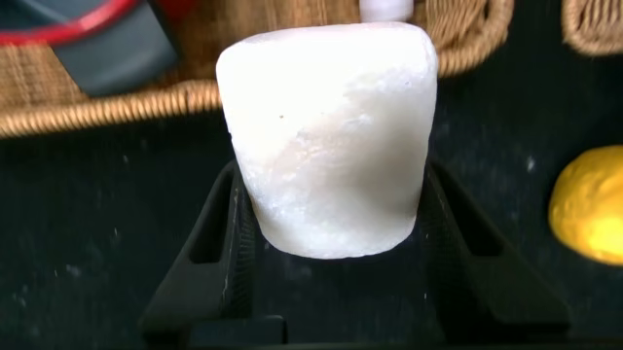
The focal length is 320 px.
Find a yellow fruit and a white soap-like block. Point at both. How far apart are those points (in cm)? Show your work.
Yellow fruit: pixel (587, 195), depth: about 19.1 cm
White soap-like block: pixel (327, 87), depth: about 8.4 cm
Gap in the image plane: about 17.1 cm
Depth gap = 19.1 - 8.4 = 10.7 cm
Distance = sqrt(gap in the image plane^2 + depth gap^2) = sqrt(17.1^2 + 10.7^2) = 20.2 cm
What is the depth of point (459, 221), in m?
0.10
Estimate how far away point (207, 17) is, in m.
0.18
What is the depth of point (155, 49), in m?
0.12
